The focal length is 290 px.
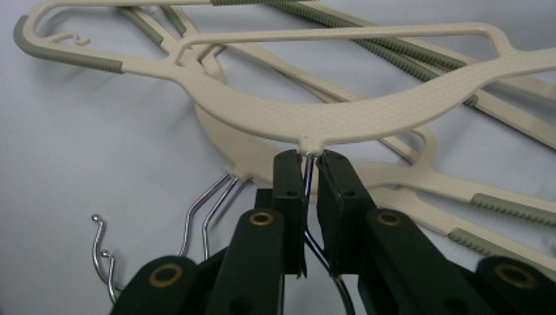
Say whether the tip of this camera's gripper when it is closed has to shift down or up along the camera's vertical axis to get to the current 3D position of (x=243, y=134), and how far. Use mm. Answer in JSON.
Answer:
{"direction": "up", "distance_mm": 20}

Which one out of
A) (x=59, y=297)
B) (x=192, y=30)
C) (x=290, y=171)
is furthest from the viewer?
(x=192, y=30)

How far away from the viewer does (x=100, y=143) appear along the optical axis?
0.166 meters

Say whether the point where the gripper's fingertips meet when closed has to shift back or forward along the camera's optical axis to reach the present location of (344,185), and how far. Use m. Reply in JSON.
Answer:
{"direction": "back", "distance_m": 0.038}

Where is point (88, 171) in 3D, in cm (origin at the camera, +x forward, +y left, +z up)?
(15.9, 10.7, -0.8)

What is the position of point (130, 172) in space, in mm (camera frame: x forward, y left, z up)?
(157, 82, -8)

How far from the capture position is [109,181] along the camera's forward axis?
0.509ft

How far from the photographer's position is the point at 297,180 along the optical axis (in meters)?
0.078

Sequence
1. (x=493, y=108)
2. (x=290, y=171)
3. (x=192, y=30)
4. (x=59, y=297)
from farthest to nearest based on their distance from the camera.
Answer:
(x=192, y=30)
(x=493, y=108)
(x=59, y=297)
(x=290, y=171)

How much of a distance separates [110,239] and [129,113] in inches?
2.97

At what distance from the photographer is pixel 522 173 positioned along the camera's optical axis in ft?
0.477

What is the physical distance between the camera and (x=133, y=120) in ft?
0.562

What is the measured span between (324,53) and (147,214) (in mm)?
144

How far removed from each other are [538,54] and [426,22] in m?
0.107

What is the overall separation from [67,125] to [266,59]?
12.9cm

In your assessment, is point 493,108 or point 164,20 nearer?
point 493,108

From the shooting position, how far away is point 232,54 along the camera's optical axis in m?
0.190

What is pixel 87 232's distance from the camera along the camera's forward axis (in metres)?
0.144

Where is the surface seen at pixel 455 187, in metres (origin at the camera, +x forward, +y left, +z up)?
(0.136, -0.085, -0.014)

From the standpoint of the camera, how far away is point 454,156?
0.151 meters

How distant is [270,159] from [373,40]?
10.4 centimetres

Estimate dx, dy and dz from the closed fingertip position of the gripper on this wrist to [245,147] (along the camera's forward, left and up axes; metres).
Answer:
(0.040, 0.027, 0.013)

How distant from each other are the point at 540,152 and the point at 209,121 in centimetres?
18.0

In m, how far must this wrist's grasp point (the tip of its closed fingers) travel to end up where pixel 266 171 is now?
0.037

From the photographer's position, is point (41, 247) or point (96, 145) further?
point (96, 145)

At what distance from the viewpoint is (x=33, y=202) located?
0.152m
